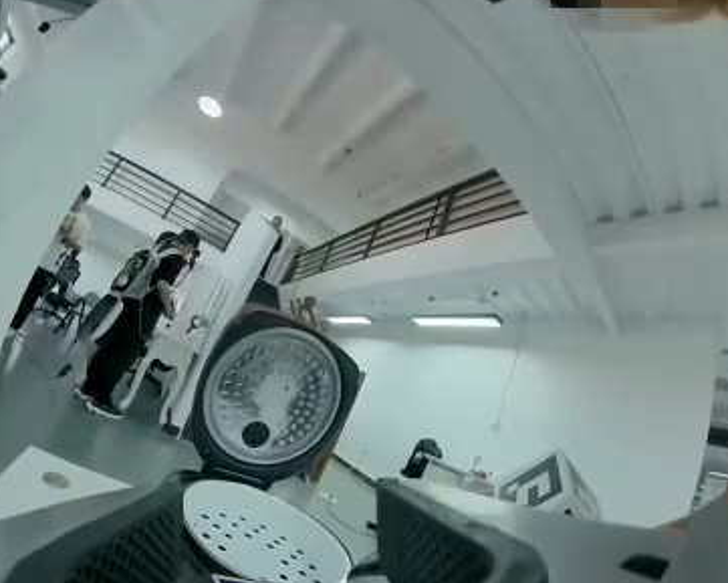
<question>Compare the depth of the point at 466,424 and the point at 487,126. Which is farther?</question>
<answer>The point at 466,424, I'd say.</answer>
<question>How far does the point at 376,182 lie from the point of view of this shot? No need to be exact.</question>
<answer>Estimated at 7.8 metres.</answer>
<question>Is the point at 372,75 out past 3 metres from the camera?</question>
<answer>Yes</answer>
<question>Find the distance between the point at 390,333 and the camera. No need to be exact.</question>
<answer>Close to 5.1 metres.</answer>
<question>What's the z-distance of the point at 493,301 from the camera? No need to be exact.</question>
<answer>About 3.6 metres from the camera.</answer>
